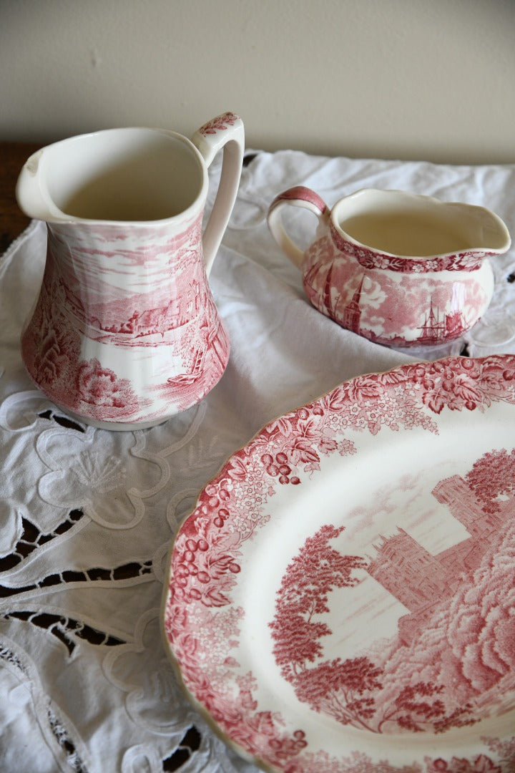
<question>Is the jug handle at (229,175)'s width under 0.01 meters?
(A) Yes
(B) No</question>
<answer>B</answer>
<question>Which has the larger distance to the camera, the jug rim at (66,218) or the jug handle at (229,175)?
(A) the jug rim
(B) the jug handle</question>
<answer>B</answer>
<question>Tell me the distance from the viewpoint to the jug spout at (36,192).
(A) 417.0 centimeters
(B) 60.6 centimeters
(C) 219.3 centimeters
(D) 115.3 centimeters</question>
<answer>B</answer>
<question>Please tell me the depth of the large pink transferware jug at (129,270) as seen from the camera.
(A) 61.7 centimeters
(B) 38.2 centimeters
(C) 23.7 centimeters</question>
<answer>A</answer>
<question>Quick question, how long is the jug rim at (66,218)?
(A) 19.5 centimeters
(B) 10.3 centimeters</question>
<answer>B</answer>
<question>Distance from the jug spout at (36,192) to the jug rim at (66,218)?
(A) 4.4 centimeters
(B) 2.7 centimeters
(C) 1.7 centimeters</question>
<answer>B</answer>
